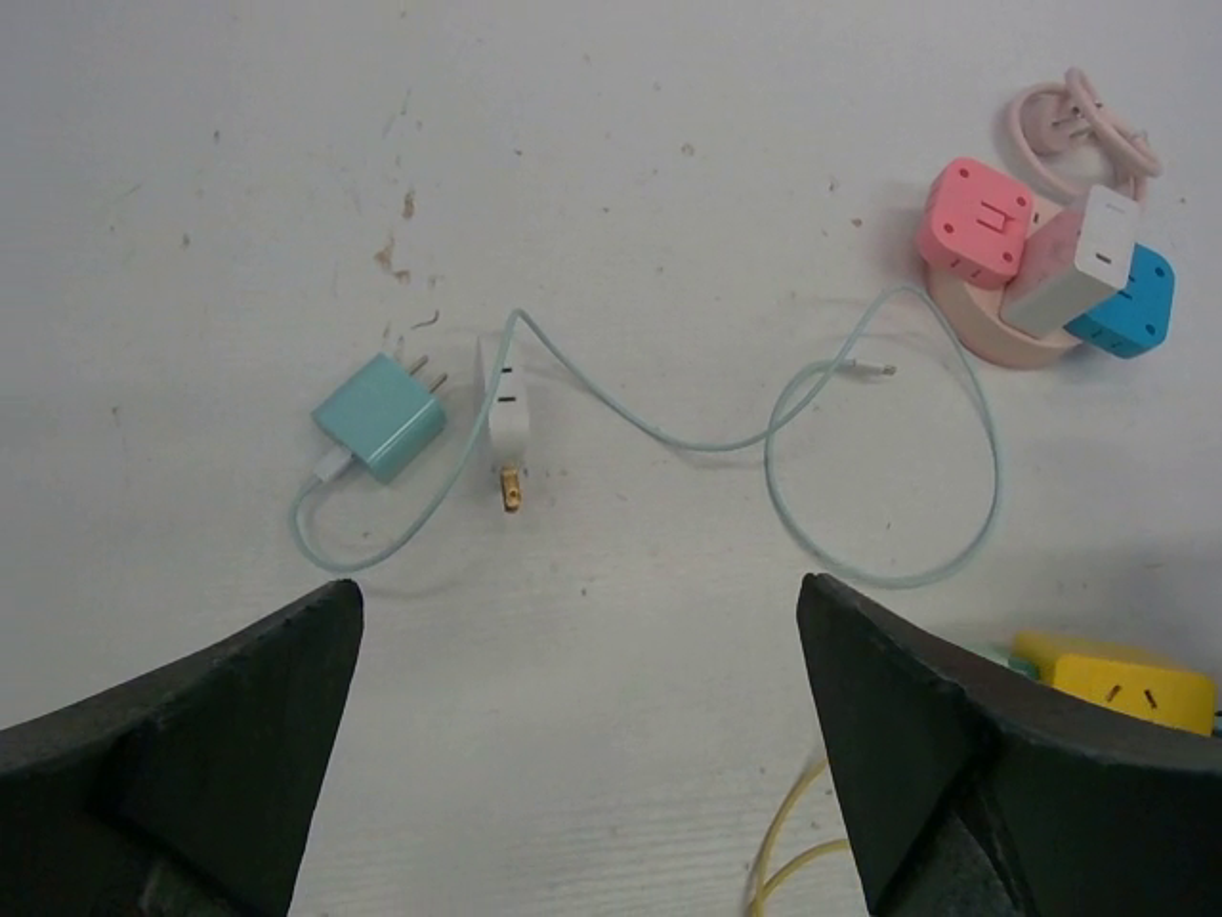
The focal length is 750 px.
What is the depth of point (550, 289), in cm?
38.6
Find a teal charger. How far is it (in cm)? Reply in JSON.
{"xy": [379, 415], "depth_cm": 32.1}
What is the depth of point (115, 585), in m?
0.309
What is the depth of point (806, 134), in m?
0.449
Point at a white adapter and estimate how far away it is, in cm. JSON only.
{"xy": [1079, 256], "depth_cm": 34.9}
